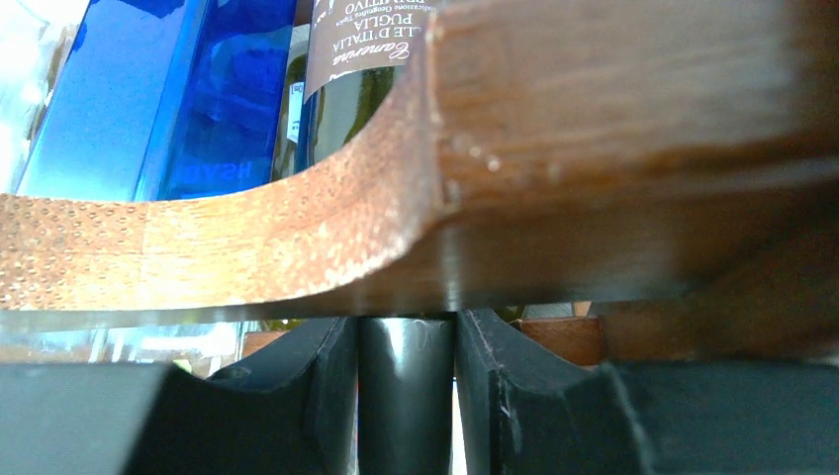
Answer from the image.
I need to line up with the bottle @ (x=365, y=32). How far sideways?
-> Left: 1.1 centimeters
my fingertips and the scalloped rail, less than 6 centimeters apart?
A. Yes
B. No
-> B
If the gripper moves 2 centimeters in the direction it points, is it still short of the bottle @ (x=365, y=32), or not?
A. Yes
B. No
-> A
